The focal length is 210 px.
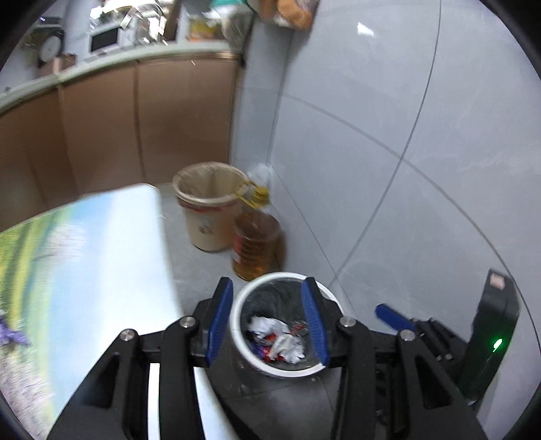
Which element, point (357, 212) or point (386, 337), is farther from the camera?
point (357, 212)

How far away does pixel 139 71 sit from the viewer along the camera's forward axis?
0.556 meters

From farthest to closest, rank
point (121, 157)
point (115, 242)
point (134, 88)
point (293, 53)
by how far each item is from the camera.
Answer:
point (121, 157) → point (134, 88) → point (293, 53) → point (115, 242)

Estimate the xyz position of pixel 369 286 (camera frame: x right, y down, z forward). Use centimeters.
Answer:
(19.3, 11.1, 35.1)

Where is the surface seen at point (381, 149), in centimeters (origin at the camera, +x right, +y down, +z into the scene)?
(19.3, -13.3, 29.4)

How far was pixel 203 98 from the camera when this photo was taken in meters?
0.750

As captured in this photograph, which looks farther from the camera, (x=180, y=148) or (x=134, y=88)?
(x=180, y=148)

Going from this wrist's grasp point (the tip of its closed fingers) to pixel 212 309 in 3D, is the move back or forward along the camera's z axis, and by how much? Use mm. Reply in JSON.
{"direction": "back", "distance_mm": 44}

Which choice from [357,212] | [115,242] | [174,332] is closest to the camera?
[174,332]

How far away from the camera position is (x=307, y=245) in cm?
59.1

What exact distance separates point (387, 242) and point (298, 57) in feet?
2.020

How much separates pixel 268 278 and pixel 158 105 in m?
0.843

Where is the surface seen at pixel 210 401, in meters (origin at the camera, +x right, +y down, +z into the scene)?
(-0.050, 0.153, 0.130)

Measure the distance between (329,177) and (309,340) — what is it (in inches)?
17.09

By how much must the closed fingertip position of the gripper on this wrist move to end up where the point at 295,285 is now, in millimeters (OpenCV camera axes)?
(68, 107, 363)

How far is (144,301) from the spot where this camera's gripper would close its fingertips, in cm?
15.4

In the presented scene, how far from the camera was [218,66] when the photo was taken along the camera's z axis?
0.662 meters

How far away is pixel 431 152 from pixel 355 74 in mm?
234

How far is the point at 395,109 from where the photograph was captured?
9.67 inches

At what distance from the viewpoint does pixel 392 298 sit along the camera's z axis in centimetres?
29.3

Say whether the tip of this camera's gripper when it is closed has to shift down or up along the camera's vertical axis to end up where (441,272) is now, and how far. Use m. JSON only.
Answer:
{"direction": "down", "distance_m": 0.026}

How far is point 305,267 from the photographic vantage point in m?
0.612

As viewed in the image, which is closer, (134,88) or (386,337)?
(386,337)

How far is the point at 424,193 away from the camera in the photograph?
228 mm

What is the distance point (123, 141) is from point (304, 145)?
83.1cm

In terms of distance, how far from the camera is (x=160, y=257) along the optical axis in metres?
0.236

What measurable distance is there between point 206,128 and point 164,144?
214 millimetres
